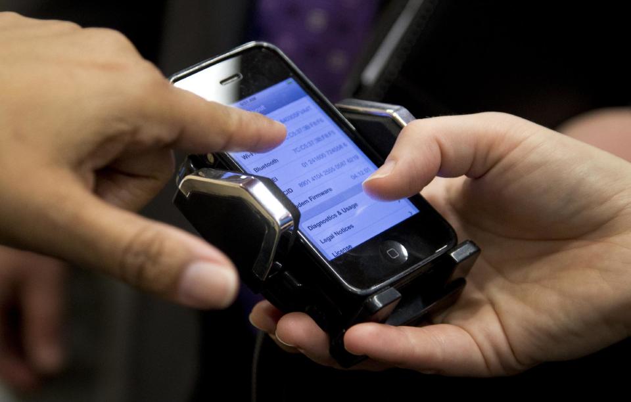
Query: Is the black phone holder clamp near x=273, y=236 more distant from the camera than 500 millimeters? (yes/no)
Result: no
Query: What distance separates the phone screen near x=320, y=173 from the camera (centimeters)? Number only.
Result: 36.3
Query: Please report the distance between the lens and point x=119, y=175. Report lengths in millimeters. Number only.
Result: 330
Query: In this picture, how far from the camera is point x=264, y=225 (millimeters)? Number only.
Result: 311
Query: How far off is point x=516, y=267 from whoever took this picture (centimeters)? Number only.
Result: 37.3
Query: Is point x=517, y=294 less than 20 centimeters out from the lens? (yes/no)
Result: no
